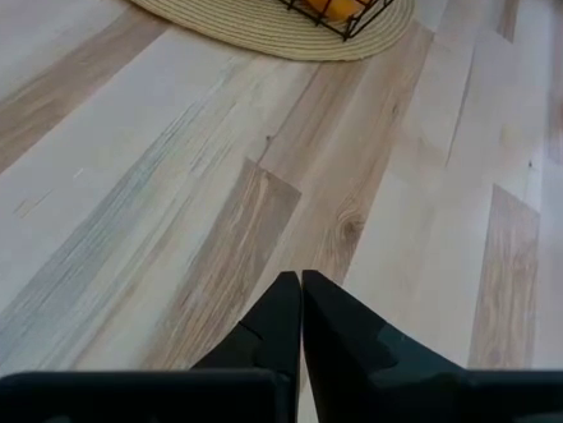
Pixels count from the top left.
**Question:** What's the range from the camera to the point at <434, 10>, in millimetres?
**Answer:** 434 millimetres or so.

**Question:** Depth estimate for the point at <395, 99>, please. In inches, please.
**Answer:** 13.2 inches from the camera.

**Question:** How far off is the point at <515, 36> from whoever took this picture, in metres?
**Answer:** Maybe 0.480 metres.

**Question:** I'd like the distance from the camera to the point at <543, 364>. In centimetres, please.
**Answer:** Somewhere near 26.6 centimetres.

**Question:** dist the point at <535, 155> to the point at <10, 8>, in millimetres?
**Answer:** About 416 millimetres, straight-line.

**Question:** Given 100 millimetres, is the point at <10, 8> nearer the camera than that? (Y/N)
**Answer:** N

